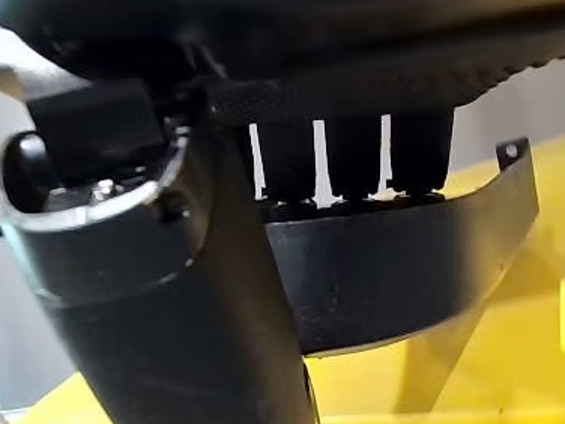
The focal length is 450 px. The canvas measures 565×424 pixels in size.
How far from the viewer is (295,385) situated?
68 millimetres

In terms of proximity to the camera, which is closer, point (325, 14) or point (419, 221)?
point (325, 14)

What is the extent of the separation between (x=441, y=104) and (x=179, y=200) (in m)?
0.05

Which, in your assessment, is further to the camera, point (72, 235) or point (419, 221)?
point (419, 221)

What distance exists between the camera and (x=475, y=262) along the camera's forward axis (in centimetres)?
11.6

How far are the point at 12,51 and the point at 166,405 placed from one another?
47 mm

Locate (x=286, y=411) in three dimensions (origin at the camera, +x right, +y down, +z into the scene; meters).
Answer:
(0.001, 0.030, 0.066)

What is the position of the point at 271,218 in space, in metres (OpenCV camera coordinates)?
(-0.003, 0.002, 0.138)

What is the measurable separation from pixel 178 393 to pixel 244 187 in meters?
0.03

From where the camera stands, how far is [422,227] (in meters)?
0.10

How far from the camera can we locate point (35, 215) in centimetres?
5.1

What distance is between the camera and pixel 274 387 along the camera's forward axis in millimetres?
63

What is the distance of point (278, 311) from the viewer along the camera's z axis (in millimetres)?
65

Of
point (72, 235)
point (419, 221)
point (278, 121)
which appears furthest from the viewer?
point (419, 221)

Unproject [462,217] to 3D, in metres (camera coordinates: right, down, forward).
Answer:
(0.044, 0.001, 0.110)

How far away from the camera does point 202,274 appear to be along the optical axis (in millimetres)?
54

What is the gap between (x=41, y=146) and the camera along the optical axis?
55mm

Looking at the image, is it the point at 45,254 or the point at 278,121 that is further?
the point at 278,121

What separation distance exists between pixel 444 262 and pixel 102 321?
3.15 inches

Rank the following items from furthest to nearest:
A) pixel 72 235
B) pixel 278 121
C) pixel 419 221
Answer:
pixel 419 221, pixel 278 121, pixel 72 235

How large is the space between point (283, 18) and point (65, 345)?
4.7 cm

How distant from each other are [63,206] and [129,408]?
2.8cm

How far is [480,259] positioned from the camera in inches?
4.60
